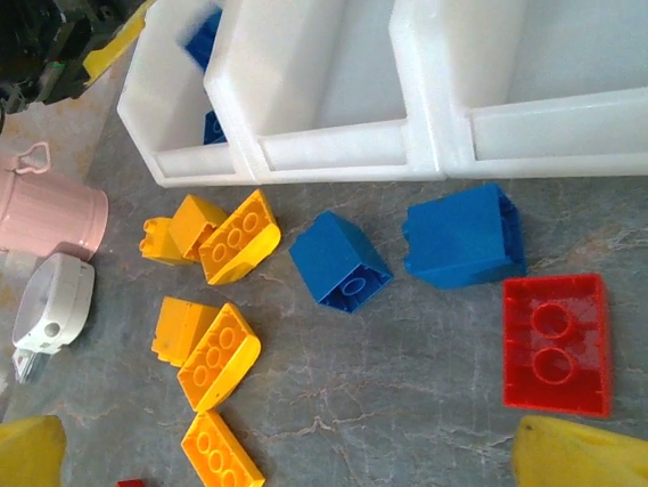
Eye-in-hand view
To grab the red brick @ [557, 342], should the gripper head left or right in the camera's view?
right
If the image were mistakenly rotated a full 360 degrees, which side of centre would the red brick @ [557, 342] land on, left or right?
right
